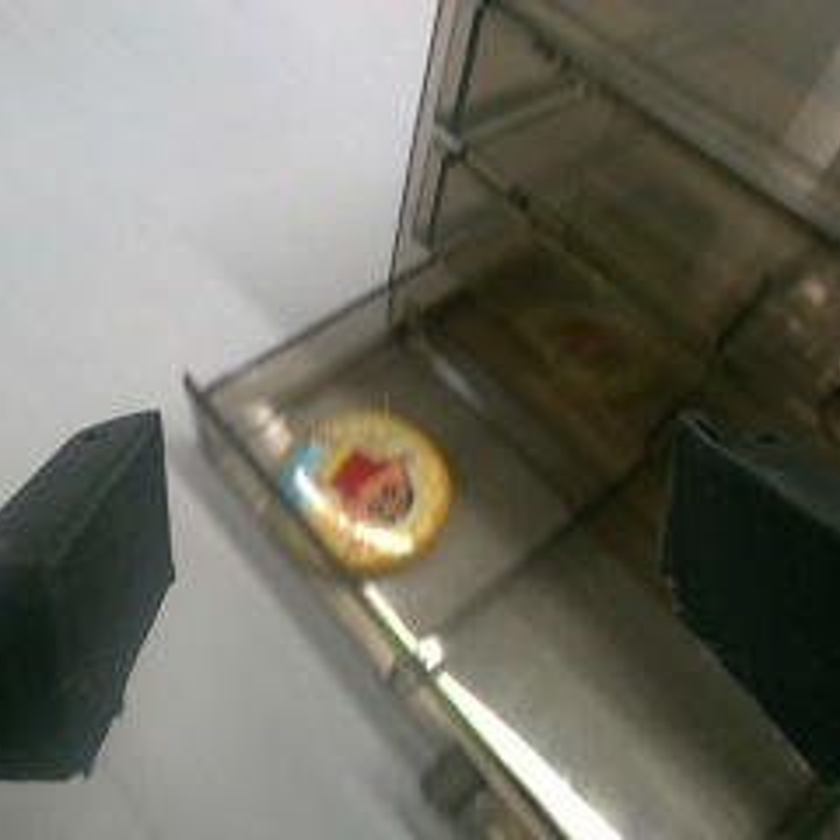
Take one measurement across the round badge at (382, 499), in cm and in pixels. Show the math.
Actual size ≈ 4.0 cm
Edges: (314, 431), (425, 542)
Size in pixels = √((425 − 314)² + (542 − 431)²) = 157 px
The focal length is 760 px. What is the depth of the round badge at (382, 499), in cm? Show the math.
Depth = focal length × actual size / size in pixels = 760 × 4.0 / 157 = 19.4 cm
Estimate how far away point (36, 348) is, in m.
0.213
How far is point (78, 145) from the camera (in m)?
0.263
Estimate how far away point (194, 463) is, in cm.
19.6
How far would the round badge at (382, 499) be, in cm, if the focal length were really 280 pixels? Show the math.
Depth = focal length × actual size / size in pixels = 280 × 4.0 / 157 = 7.1 cm
